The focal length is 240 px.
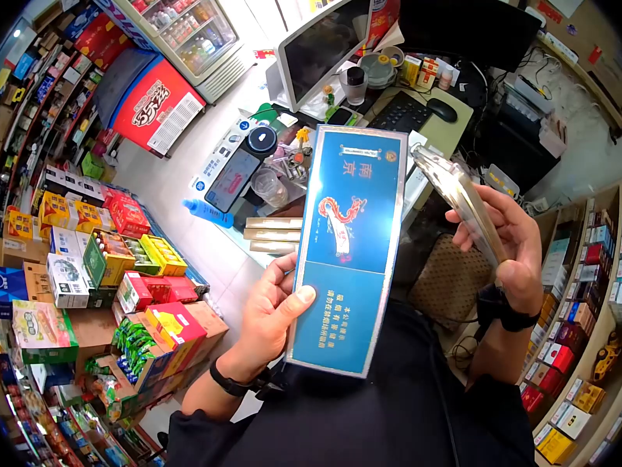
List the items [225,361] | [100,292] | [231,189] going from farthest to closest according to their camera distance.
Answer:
[100,292] > [231,189] > [225,361]

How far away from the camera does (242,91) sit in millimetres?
1945

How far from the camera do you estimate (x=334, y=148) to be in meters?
0.244

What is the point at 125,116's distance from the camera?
4.014ft

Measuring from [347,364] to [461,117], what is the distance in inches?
31.07

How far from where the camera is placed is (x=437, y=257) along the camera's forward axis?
1.011m

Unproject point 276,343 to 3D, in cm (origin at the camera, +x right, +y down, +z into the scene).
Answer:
(-3.7, 11.8, 23.5)

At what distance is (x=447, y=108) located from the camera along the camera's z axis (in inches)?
24.64

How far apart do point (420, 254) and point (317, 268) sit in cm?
155.6

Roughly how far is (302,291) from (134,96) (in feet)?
6.276

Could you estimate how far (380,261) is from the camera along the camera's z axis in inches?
9.12

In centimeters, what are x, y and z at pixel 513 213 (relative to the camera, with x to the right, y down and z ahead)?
(20.2, -2.0, 17.4)

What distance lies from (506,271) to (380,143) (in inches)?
6.95

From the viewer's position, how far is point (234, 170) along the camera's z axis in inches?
21.46

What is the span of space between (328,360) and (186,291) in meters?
1.456

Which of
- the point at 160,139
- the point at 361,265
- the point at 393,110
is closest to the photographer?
the point at 361,265

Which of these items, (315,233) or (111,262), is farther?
(111,262)

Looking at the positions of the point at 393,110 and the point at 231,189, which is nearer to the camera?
the point at 231,189

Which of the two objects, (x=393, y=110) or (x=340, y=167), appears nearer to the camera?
(x=340, y=167)

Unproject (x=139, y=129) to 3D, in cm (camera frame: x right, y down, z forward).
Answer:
(-141.8, -85.4, 146.2)

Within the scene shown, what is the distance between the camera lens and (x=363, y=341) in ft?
0.771

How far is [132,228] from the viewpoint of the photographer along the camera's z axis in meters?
1.466

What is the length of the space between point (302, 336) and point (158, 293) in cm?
130.4
